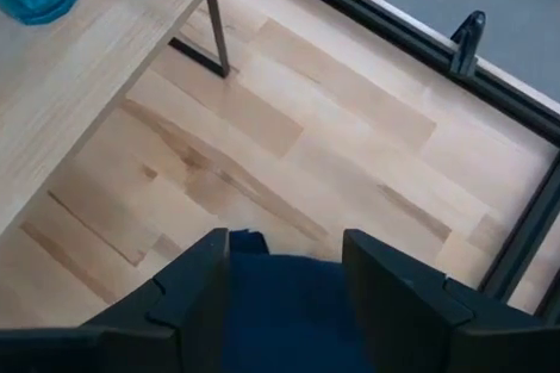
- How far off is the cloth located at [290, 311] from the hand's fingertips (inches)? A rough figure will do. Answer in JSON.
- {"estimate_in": 10}
